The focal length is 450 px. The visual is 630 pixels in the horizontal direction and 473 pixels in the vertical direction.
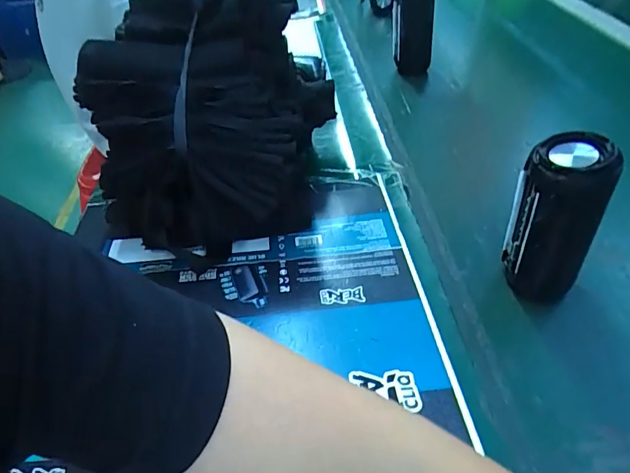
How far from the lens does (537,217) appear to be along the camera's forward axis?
0.377 m

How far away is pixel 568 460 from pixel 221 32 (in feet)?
1.407

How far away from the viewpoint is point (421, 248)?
0.477 metres

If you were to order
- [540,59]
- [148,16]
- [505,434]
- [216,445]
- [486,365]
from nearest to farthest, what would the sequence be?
1. [216,445]
2. [505,434]
3. [486,365]
4. [148,16]
5. [540,59]

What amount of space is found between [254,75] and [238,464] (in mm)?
323

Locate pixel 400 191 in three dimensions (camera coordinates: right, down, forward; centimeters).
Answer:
(9.9, -5.2, 54.7)

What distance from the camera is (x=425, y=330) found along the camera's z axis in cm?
40.0

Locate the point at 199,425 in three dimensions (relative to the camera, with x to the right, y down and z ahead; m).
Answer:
(-0.042, 0.069, 0.159)

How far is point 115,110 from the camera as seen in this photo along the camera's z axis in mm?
405

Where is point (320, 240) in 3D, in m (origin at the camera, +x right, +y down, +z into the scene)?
(0.005, 0.005, 0.491)

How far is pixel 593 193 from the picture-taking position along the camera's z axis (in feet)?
1.159

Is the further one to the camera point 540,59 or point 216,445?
point 540,59

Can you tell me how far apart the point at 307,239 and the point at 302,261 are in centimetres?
3.1

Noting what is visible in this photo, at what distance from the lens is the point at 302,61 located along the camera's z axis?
655mm

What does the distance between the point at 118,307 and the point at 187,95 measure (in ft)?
0.992

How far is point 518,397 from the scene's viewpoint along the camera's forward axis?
0.362 metres

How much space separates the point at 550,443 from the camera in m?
0.333

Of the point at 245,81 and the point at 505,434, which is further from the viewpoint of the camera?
the point at 245,81

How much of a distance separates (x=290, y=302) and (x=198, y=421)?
27.9 centimetres

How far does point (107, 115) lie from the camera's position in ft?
1.326

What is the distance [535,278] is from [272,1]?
1.090 ft

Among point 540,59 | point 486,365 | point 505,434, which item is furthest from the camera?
point 540,59

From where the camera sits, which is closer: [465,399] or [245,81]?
[465,399]
